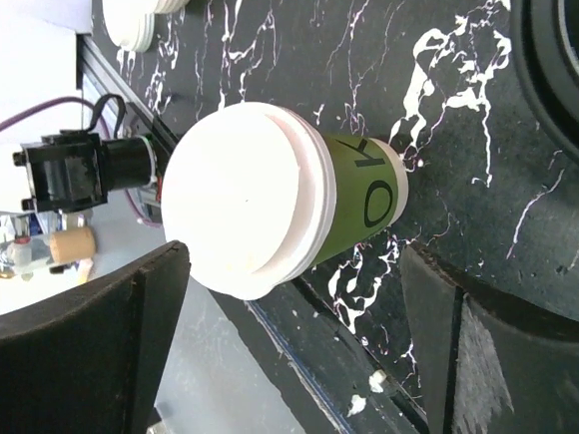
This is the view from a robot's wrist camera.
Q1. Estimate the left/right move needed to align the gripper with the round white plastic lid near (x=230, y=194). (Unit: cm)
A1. left 2.9 cm

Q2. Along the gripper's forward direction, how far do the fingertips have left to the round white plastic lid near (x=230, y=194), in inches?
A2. 1.7 in

